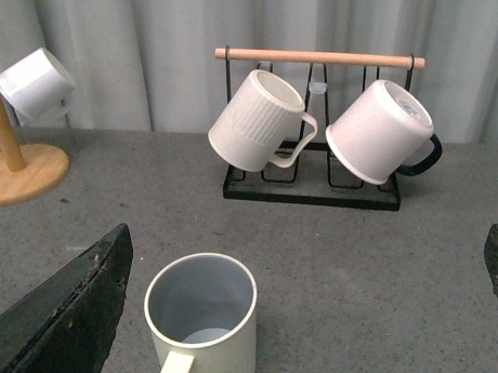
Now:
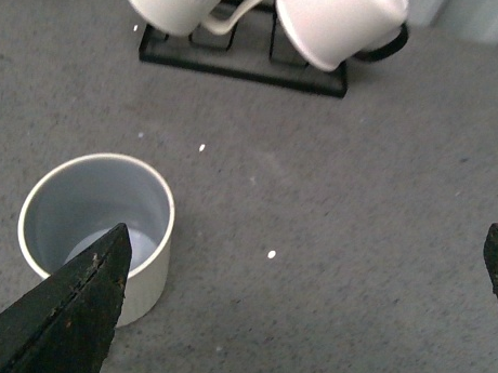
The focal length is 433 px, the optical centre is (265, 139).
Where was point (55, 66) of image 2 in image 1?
[160, 208]
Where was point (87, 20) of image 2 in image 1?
[182, 172]
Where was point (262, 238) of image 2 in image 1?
[337, 333]
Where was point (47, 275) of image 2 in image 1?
[165, 339]
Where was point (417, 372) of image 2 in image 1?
out of view
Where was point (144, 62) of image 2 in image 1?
[227, 198]
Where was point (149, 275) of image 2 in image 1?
[240, 344]
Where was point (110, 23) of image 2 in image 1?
[200, 172]
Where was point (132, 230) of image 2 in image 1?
[224, 327]
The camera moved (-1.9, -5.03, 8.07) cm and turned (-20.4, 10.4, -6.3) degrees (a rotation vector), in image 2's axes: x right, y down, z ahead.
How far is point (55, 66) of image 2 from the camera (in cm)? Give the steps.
Same point in image 1: (160, 208)
Lens distortion: small
Corrected for the turn = (160, 208) rotated by (20.4, -10.4, 6.3) degrees = (71, 34)
Disparity in y = 34 - 66 = -32 px
Pixels from centre = 34 - 139 = -105 px
Depth = (focal length * move down - pixels from centre * move ahead) / disparity = (433 * (-5.03) - (-105) * 8.07) / (-32) = (-2177.99 - (-847.35)) / (-32) = -1330.64 / (-32) = 41.6 cm
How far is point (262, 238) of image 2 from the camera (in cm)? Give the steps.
Same point in image 1: (337, 333)
Lens distortion: small
Corrected for the turn = (337, 333) rotated by (20.4, -10.4, 6.3) degrees = (243, 168)
Disparity in y = 168 - 238 = -70 px
Pixels from centre = 168 - 139 = 29 px
Depth = (focal length * move down - pixels from centre * move ahead) / disparity = (433 * (-5.03) - 29 * 8.07) / (-70) = (-2177.99 - 234.03) / (-70) = -2412.02 / (-70) = 34.5 cm
